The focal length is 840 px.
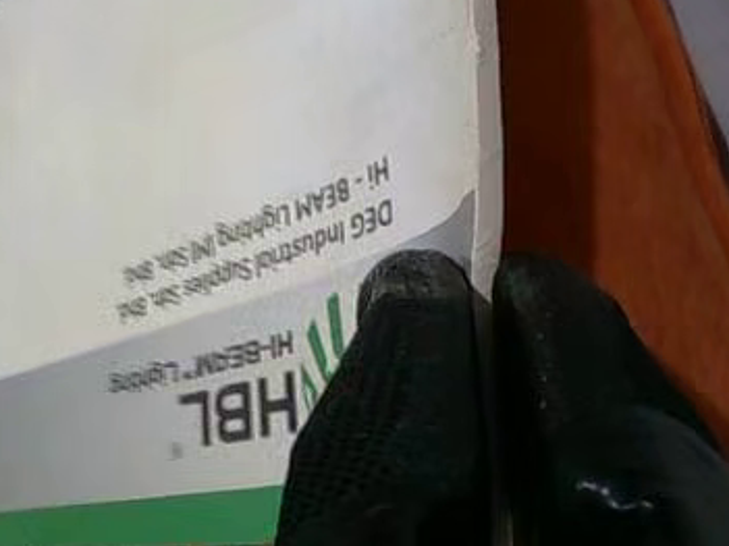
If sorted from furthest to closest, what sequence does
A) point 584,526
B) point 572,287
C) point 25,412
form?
point 25,412 → point 572,287 → point 584,526

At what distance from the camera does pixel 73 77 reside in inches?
7.19

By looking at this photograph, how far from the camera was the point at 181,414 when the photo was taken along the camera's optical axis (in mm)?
148

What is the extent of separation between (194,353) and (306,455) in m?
0.081

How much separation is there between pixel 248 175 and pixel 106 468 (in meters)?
0.063

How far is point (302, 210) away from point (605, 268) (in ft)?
0.164

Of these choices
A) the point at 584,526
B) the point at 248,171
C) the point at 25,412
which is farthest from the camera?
the point at 25,412

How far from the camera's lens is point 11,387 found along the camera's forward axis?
0.191 m

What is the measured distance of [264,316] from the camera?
13.5 centimetres

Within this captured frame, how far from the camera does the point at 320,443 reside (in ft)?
0.230

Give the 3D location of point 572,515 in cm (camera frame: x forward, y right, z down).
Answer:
(6.4, 1.6, 1.8)

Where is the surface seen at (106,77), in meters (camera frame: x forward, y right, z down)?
(0.174, -0.052, -0.040)

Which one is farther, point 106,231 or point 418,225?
point 106,231

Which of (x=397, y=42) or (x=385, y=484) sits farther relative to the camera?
(x=397, y=42)

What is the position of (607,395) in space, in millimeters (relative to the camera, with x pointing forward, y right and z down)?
(68, 20, 10)

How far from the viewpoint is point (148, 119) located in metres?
0.162

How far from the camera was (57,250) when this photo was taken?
0.180m

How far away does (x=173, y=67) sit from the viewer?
0.520ft

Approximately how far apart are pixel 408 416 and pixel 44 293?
133 millimetres

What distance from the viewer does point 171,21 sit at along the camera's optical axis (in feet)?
0.527

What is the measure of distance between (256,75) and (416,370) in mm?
83

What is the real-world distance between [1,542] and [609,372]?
6.45 inches
